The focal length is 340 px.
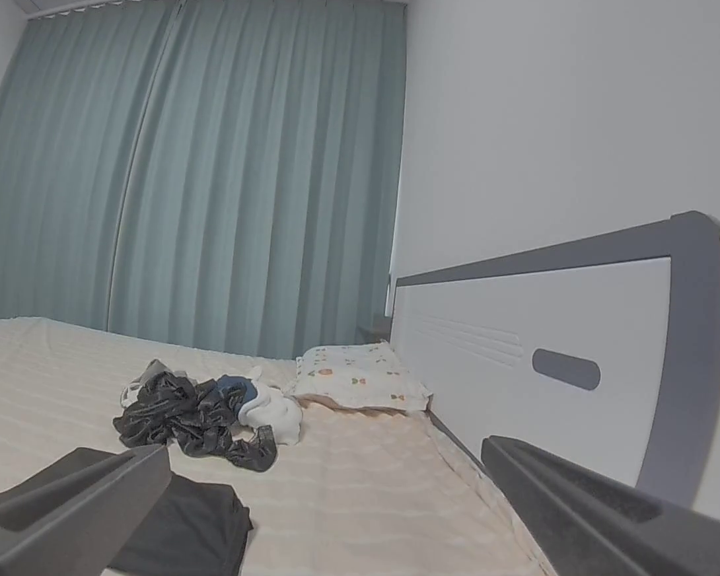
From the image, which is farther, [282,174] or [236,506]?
[282,174]

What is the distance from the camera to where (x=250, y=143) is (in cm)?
181.1

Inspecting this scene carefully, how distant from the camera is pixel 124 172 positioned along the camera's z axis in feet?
5.476

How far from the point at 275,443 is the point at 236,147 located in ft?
5.673

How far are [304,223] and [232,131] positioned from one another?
69.3 cm

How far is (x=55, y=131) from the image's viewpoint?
1.526m

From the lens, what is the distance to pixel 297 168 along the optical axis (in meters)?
1.873

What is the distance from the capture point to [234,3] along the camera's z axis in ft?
5.626

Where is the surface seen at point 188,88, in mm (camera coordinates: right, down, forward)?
(-1003, -1202, 1705)

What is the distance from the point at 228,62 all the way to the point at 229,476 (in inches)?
85.74

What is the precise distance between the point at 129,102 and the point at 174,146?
450 mm

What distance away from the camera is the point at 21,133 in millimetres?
1452

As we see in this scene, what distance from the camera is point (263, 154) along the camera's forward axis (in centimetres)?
183.0

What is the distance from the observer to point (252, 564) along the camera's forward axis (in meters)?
0.299

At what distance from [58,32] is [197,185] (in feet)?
5.611

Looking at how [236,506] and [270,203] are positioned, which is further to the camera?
[270,203]

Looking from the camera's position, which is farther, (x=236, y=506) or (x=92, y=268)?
(x=92, y=268)

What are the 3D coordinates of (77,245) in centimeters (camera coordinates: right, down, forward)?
(-169.1, -25.3, 163.7)

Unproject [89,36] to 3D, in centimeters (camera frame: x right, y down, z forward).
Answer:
(-177.6, -171.9, 152.6)

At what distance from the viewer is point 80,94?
1.551 metres

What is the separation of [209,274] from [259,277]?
0.960 feet
